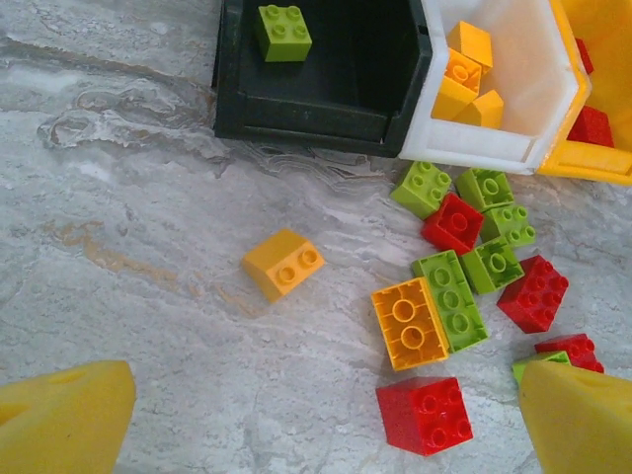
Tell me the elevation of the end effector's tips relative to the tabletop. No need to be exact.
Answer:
131 mm
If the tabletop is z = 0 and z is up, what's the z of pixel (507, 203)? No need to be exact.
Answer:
23 mm
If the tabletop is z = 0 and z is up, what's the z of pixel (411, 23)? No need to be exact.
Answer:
76 mm
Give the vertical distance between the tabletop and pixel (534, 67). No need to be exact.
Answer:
59 mm
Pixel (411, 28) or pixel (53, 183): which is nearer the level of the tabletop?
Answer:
pixel (53, 183)
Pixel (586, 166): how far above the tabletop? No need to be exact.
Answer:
35 mm
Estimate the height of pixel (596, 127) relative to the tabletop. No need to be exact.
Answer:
35 mm
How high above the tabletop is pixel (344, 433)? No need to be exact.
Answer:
0 mm
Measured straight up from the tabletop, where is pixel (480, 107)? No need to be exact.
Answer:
34 mm
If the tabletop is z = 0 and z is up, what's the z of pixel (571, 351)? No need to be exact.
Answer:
23 mm
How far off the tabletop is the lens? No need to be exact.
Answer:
224 mm
